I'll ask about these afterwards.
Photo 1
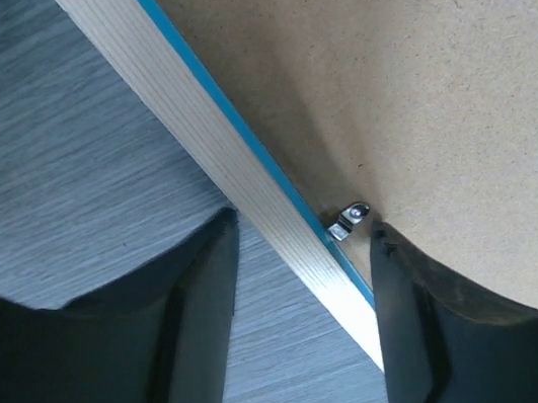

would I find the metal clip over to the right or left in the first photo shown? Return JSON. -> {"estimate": "right"}
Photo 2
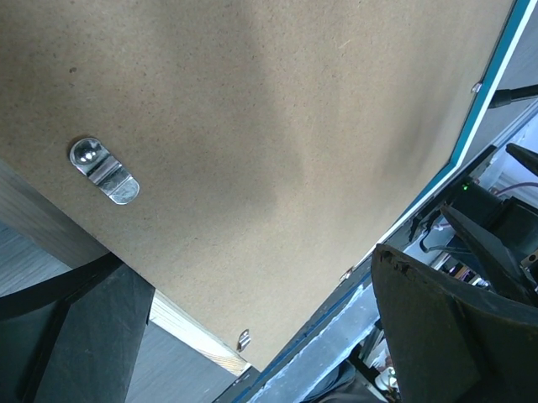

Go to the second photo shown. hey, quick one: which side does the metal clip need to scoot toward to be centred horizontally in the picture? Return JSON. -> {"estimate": "right"}
